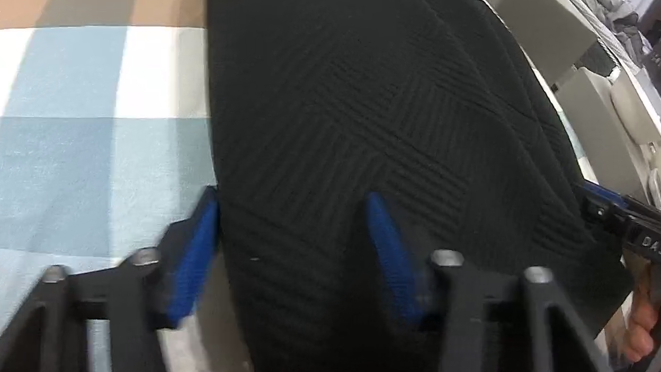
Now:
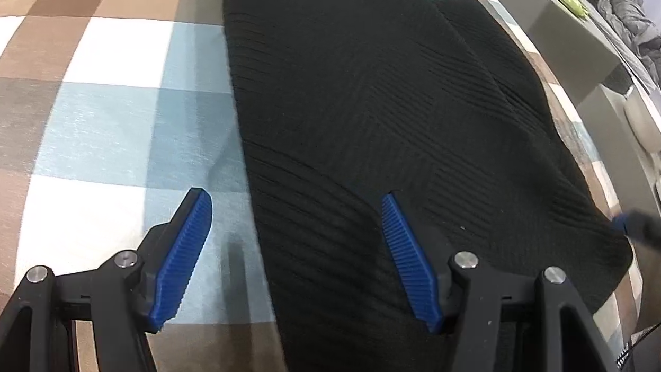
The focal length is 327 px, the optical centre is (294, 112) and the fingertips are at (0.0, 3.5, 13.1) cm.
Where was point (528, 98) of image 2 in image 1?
[510, 87]
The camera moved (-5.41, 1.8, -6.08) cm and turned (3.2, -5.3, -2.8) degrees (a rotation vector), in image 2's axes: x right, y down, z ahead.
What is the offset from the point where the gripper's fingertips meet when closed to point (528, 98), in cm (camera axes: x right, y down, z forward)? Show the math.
In image 1: (510, 87)
Lens distortion: too large to triangulate
Depth by eye ≈ 21.8 cm
Right of the camera ≈ 19.2 cm
Down from the camera ≈ -1.1 cm
From the fingertips = (right, down, depth) − fingertips = (19.2, -1.1, 21.8) − (0.0, 3.5, 13.1) = (19.2, -4.6, 8.7) cm
Between the fingers? no
